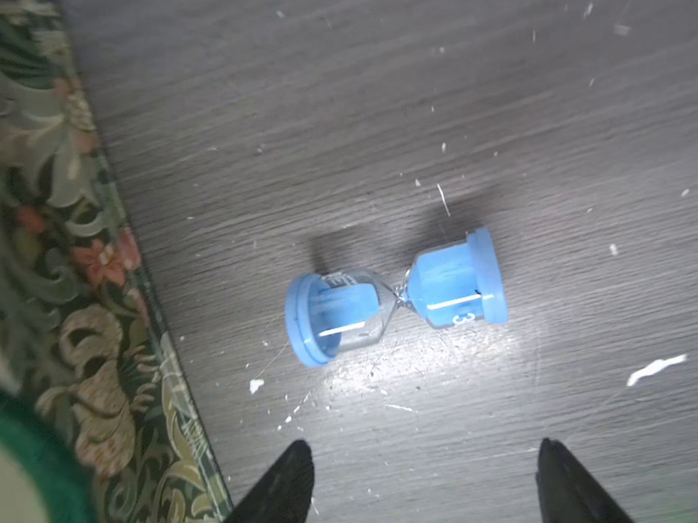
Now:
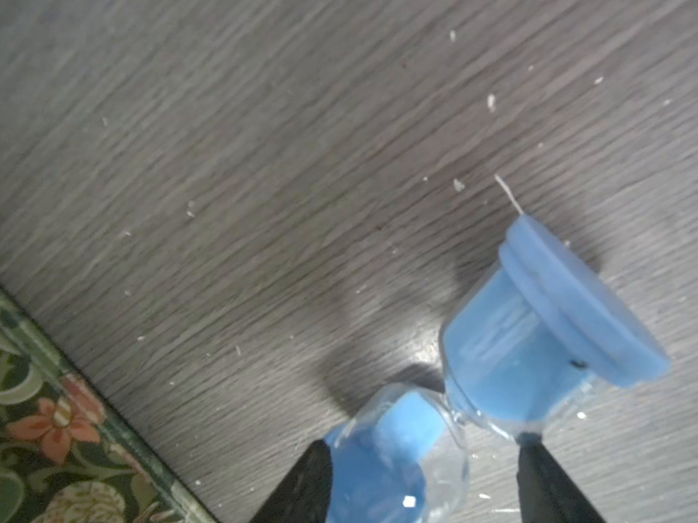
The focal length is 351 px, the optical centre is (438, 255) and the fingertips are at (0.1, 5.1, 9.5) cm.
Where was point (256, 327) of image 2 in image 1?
[273, 232]
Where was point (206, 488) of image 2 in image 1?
[186, 344]
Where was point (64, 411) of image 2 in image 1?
[107, 254]
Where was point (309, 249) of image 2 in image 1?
[324, 193]
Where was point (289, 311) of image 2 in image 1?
[298, 227]
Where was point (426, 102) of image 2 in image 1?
[411, 136]
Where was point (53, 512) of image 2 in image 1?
[89, 313]
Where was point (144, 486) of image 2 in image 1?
[140, 329]
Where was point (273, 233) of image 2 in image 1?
[305, 177]
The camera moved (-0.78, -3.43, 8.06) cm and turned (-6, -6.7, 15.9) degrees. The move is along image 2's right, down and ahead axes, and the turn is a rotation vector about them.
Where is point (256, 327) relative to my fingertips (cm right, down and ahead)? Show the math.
Match in image 1: (273, 232)
Lens distortion: small, but non-square pixels can throw off triangulation
Depth ≈ 12.5 cm
Right of the camera ≈ -6.5 cm
Down from the camera ≈ 2.4 cm
From the fingertips = (right, down, depth) − fingertips = (-6.5, 2.4, 12.5) − (0.1, 5.1, 9.5) = (-6.6, -2.7, 3.0) cm
Between the fingers? no
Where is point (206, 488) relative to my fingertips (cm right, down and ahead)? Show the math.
Match in image 1: (186, 344)
Lens distortion: small
Without the rotation = (186, 344) rotated by (6, 6.7, -15.9) degrees = (274, 355)
Shift in y = 355 − 488 = -133 px
Pixels from centre = 355 − 255 = 100 px
Depth = (focal length × move down − pixels from centre × move ahead) / shift = (351 × (-3.43) − 100 × 8.06) / (-133) = (-1203.93 − 806) / (-133) = -2009.93 / (-133) = 15.1 cm
Right of the camera ≈ -10.0 cm
Down from the camera ≈ 9.4 cm
From the fingertips = (right, down, depth) − fingertips = (-10.0, 9.4, 15.1) − (0.1, 5.1, 9.5) = (-10.1, 4.3, 5.6) cm
Between the fingers? no
